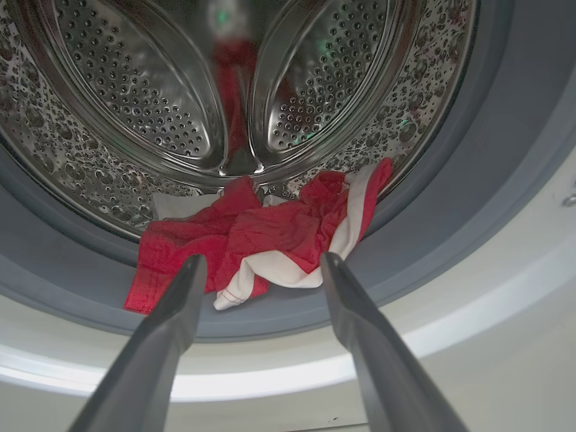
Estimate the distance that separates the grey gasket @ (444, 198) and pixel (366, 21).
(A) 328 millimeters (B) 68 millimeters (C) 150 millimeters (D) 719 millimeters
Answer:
A
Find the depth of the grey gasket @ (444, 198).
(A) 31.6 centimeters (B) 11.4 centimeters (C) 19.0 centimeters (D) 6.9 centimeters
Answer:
C
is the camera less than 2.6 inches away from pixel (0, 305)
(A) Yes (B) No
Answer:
B
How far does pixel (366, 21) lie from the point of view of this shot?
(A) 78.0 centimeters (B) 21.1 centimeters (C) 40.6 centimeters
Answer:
C
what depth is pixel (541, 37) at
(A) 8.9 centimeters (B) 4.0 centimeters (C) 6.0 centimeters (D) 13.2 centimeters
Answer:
D
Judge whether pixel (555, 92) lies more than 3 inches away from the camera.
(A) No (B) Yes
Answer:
B
